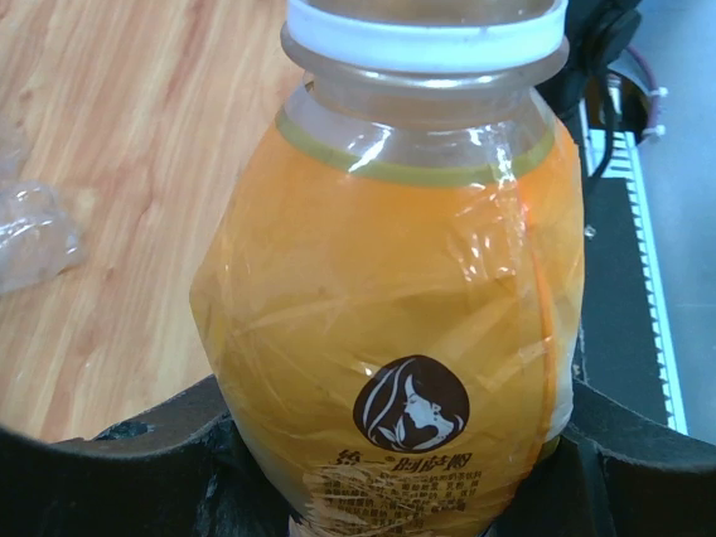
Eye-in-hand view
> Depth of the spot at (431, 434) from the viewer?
Roughly 6 centimetres from the viewpoint.
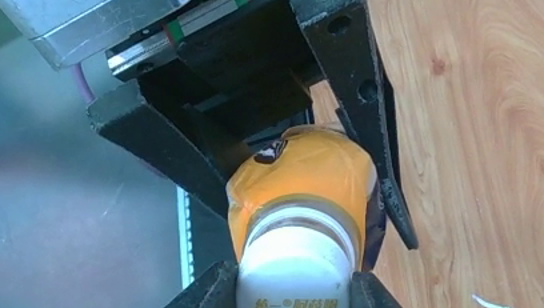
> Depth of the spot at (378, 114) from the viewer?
Roughly 21 centimetres from the viewpoint.
